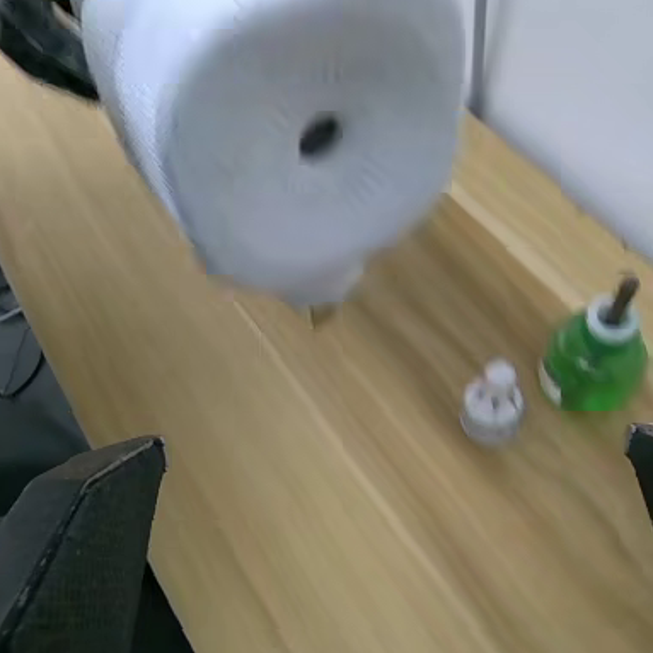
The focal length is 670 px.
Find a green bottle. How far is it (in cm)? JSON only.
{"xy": [594, 362], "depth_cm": 29.4}
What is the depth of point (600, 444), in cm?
32.9
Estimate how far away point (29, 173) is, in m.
0.44
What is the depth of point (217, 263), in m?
0.11
